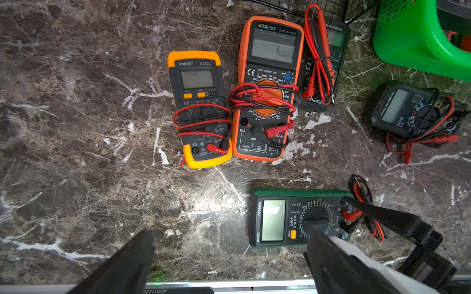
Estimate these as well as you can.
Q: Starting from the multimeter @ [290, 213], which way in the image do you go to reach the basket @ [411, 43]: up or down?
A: Up
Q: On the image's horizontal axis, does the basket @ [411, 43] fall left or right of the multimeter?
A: Right
